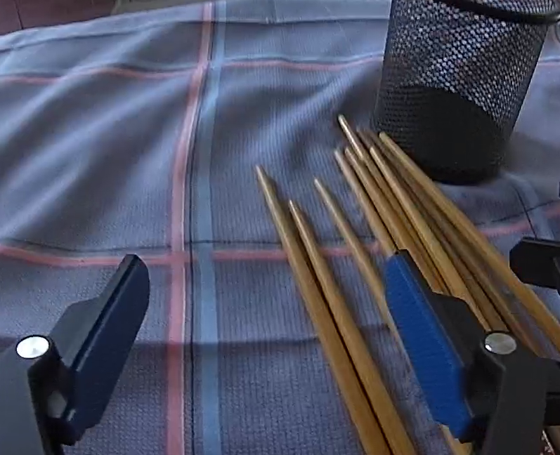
Which one's further back, pixel (417, 146) or pixel (365, 308)? Answer in a sentence.
=> In terms of distance to the camera, between pixel (417, 146) and pixel (365, 308) the larger belongs to pixel (417, 146).
Depth of pixel (126, 378) from the viewer? Answer in a sentence.
=> Seen from the camera, pixel (126, 378) lies at a depth of 14.4 cm.
Is the distance from the camera to pixel (242, 127) greater than the distance to pixel (204, 410)? Yes or no?
=> yes
How far off is pixel (493, 121) from whoever took this picture? Answer in a sentence.
=> The range from the camera to pixel (493, 121) is 19.1 cm.
What's the distance to pixel (119, 151) from the camera position? Answer in a sentence.
=> By my estimate, pixel (119, 151) is 21.4 cm from the camera.
What distance separates pixel (242, 127) from pixel (365, 308)? Answer in a sentence.
=> The distance of pixel (242, 127) from pixel (365, 308) is about 12.0 cm.
Pixel (119, 151) and pixel (493, 121): distance? Answer in a sentence.
=> The Euclidean distance from pixel (119, 151) to pixel (493, 121) measures 19.2 cm.
